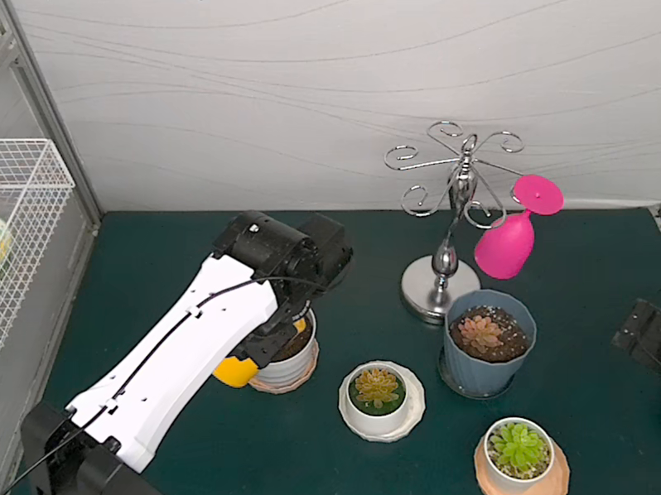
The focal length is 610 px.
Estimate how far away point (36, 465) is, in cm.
46.0
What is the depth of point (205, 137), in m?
1.122
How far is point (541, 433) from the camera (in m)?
0.837
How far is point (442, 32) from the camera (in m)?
0.977
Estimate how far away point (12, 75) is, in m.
0.993
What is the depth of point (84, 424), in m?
0.446
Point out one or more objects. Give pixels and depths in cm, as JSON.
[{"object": "silver glass hanger stand", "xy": [425, 288], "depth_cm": 110.2}, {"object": "small white pot succulent", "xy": [383, 401], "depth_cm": 89.6}, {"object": "white pot green succulent", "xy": [518, 457], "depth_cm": 80.5}, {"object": "pink wine glass", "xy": [502, 250], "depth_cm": 96.7}, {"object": "blue-grey pot pink succulent", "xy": [489, 334], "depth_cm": 93.0}]
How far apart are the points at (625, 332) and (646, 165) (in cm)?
58.4
